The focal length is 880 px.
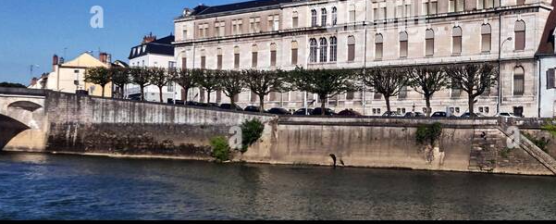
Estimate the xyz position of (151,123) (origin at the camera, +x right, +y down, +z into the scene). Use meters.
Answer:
(-9.30, 0.82, 66.54)

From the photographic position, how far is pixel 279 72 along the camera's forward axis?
69222 millimetres

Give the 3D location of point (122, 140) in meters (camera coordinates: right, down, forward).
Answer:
(-11.55, 2.07, 67.62)

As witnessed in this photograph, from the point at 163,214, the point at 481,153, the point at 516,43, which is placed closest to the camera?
the point at 163,214

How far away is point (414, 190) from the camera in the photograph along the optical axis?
38.4m

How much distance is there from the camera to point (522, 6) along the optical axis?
193 feet

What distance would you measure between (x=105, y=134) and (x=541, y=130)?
3515 cm

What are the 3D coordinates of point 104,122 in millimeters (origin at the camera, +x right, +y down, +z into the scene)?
(-13150, 760, 68856)

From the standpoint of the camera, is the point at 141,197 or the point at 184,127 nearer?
the point at 141,197

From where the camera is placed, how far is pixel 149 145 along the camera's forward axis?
66.2 m

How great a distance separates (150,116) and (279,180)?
24.6m

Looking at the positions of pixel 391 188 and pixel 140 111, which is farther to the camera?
pixel 140 111

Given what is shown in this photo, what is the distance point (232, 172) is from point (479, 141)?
1411 cm

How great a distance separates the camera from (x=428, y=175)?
4750cm

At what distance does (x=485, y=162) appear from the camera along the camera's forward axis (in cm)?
4835

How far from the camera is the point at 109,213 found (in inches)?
1204

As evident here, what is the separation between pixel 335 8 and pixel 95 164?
24910 mm

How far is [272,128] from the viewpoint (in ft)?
196

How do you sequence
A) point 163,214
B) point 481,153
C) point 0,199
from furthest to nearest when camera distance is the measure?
point 481,153 → point 0,199 → point 163,214

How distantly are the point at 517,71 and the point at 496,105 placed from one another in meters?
2.77

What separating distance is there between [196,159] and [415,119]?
1764 centimetres

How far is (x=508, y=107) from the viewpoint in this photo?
5925 centimetres
